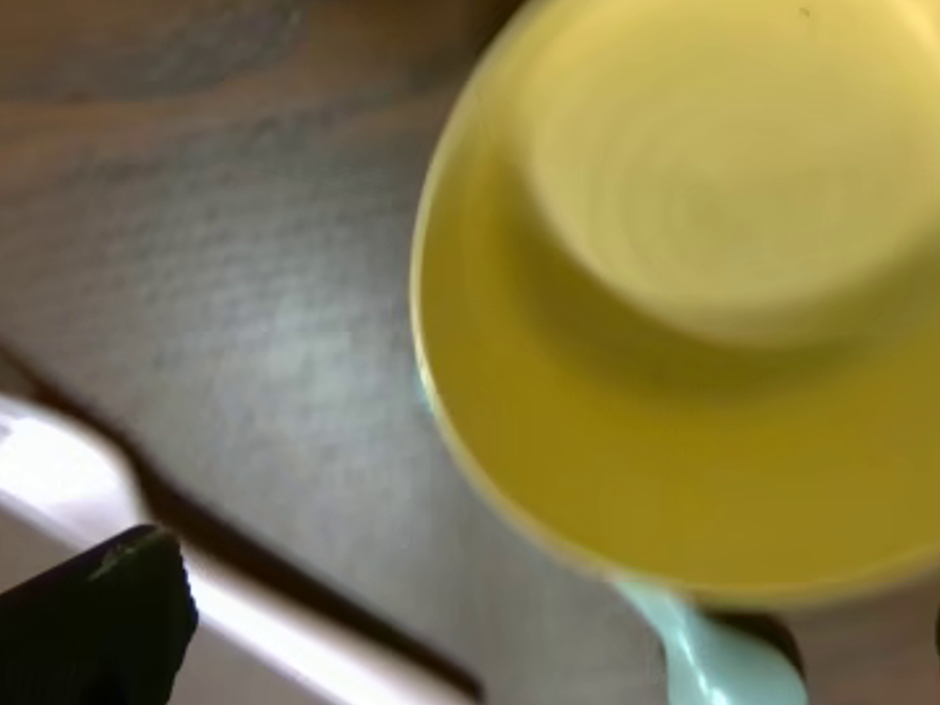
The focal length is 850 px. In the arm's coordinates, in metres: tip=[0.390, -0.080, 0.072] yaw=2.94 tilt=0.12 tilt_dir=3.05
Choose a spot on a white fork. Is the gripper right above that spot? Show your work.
White fork: pixel (3, 447)
Where the gripper would land: (511, 356)
Offset right in the picture ≈ -0.102 m
Offset up in the picture ≈ -0.028 m
Picture right, in the arm's axes = (cos(yaw), sin(yaw)) = (cos(2.94), sin(2.94)) = (-0.980, 0.200)
Picture up, in the arm's axes = (-sin(yaw), cos(yaw)) = (-0.200, -0.980)
Move = offset right * picture right + offset up * picture up = -0.102 * (-0.980, 0.200) + (-0.028) * (-0.200, -0.980) = (0.106, 0.007) m
New position = tip + move = (0.390, -0.080) + (0.106, 0.007) = (0.496, -0.073) m
Length of the move = sqrt(0.106^2 + 0.007^2) = 0.106 m
Lined up (within 0.02 m)? 0.106 >= 0.02, so no
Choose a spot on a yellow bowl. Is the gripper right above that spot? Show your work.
Yellow bowl: pixel (839, 118)
Where the gripper would land: (511, 356)
Offset right in the picture ≈ 0.063 m
Offset up in the picture ≈ 0.037 m
Picture right, in the arm's axes = (cos(yaw), sin(yaw)) = (cos(2.94), sin(2.94)) = (-0.980, 0.200)
Picture up, in the arm's axes = (-sin(yaw), cos(yaw)) = (-0.200, -0.980)
Move = offset right * picture right + offset up * picture up = 0.063 * (-0.980, 0.200) + 0.037 * (-0.200, -0.980) = (-0.069, -0.024) m
New position = tip + move = (0.390, -0.080) + (-0.069, -0.024) = (0.321, -0.104) m
Length of the move = sqrt((-0.069)^2 + (-0.024)^2) = 0.073 m
Lined up (within 0.02 m)? 0.073 >= 0.02, so no
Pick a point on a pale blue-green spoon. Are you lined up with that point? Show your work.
Pale blue-green spoon: pixel (735, 682)
Where the gripper would land: (511, 356)
Offset right in the picture ≈ 0.057 m
Offset up in the picture ≈ -0.106 m
Picture right, in the arm's axes = (cos(yaw), sin(yaw)) = (cos(2.94), sin(2.94)) = (-0.980, 0.200)
Picture up, in the arm's axes = (-sin(yaw), cos(yaw)) = (-0.200, -0.980)
Move = offset right * picture right + offset up * picture up = 0.057 * (-0.980, 0.200) + (-0.106) * (-0.200, -0.980) = (-0.035, 0.115) m
New position = tip + move = (0.390, -0.080) + (-0.035, 0.115) = (0.355, 0.035) m
Length of the move = sqrt((-0.035)^2 + 0.115^2) = 0.120 m
Lined up (within 0.02 m)? 0.120 >= 0.02, so no
